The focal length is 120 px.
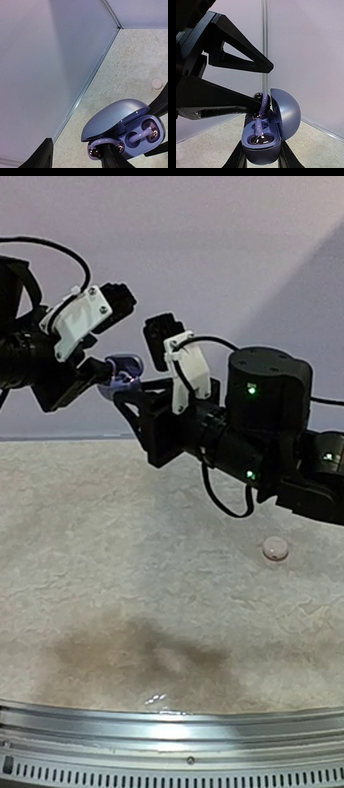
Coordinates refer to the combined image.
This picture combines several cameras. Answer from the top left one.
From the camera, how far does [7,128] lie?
481mm

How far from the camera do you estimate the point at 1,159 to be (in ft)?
1.508

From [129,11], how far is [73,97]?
0.683 meters

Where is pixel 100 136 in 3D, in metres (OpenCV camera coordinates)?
(0.014, 0.040, 0.086)

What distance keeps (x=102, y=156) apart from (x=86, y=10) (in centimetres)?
73.4

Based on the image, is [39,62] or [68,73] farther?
[68,73]

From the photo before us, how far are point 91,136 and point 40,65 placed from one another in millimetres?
509

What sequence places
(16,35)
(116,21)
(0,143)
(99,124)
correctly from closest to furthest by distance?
(99,124) → (16,35) → (0,143) → (116,21)

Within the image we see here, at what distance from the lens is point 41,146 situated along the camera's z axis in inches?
2.99

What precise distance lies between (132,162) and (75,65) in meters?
0.560

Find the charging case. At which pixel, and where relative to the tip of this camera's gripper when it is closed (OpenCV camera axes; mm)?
[114,117], offset (27, -28, -14)

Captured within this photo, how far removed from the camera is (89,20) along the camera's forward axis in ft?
2.155

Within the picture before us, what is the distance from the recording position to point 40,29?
0.483 meters

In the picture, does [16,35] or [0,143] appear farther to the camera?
[0,143]

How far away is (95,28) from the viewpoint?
703 millimetres

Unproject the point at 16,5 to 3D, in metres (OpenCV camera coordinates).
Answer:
(-0.286, -0.341, 0.376)

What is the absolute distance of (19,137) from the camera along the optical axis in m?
0.530

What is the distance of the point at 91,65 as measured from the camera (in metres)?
0.751
